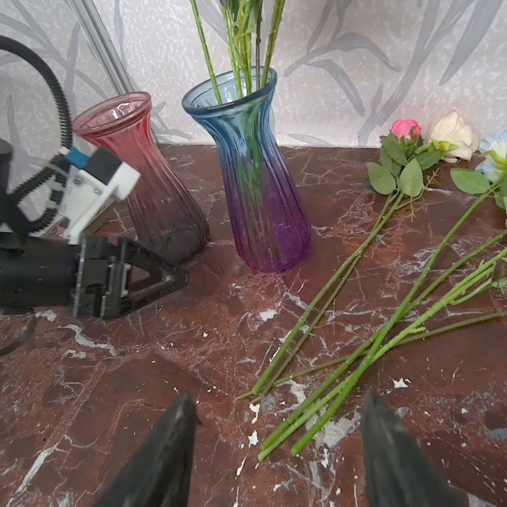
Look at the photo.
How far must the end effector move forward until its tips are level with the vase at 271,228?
Estimated 28.5 centimetres.
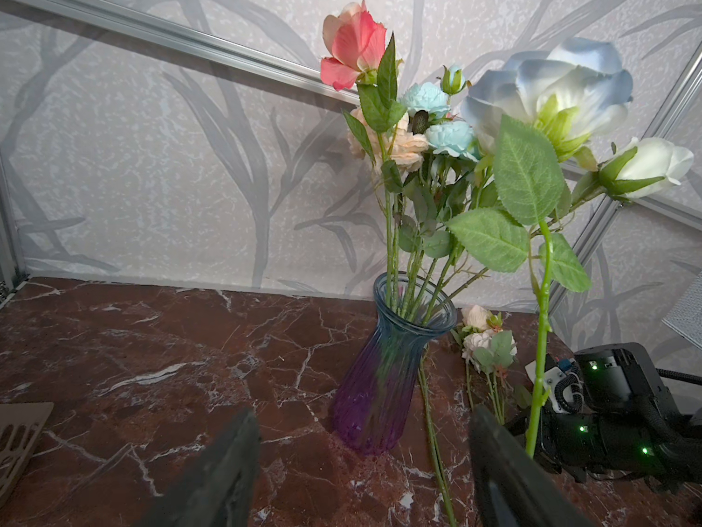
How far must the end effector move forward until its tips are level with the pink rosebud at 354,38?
Estimated 28.9 centimetres.
